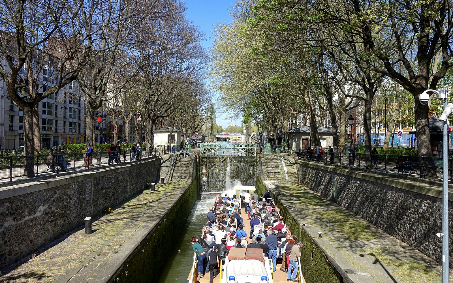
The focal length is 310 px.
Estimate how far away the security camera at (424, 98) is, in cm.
678.1
